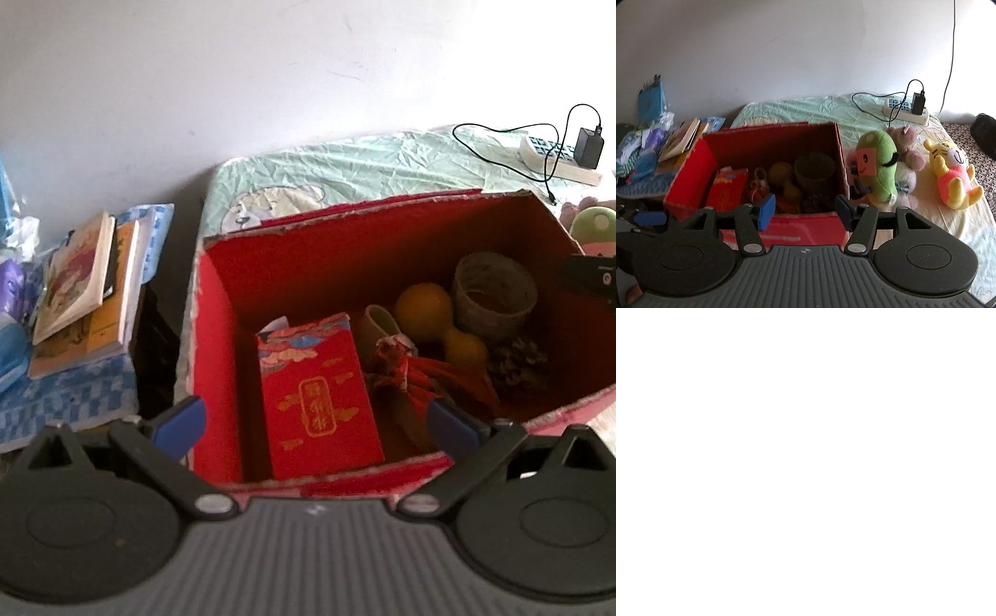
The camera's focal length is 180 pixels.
1. Camera distance of the green plush toy @ (877, 166)? Measure in cm. Return JSON.
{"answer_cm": 26.1}
2. Where along the depth axis is the yellow plush @ (950, 172), counting from the camera? Measure in cm. Return JSON.
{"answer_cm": 27.2}
3. camera to the point at (695, 96) distance pls
Measure in cm. Return JSON.
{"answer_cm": 67.7}
